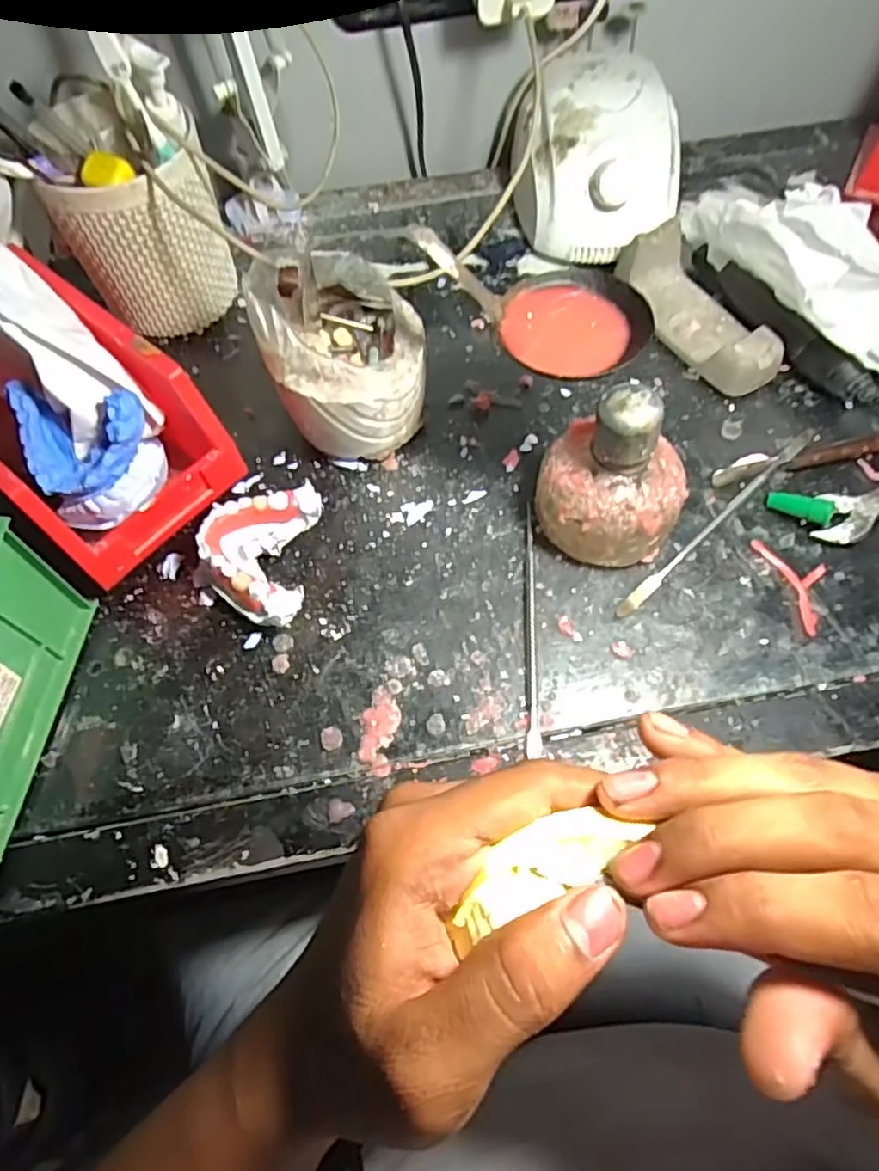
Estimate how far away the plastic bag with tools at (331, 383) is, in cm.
38.0
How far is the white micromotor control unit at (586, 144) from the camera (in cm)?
47.2
